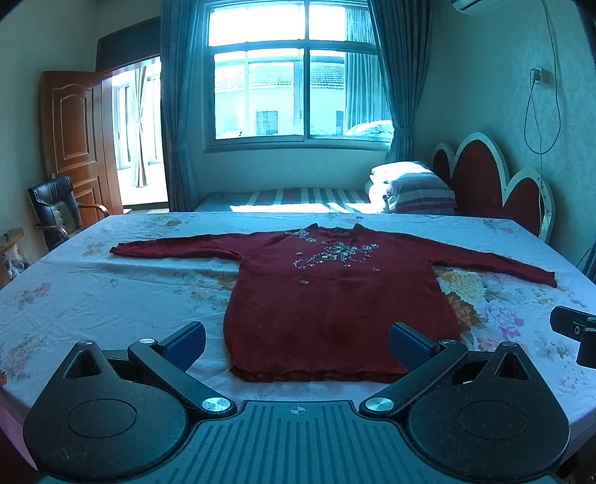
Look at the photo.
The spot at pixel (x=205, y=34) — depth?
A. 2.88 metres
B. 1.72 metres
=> B. 1.72 metres
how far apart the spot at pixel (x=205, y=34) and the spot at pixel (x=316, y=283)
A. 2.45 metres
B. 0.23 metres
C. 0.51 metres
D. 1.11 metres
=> A. 2.45 metres
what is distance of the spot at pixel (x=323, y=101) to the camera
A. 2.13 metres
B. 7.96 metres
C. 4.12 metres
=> A. 2.13 metres
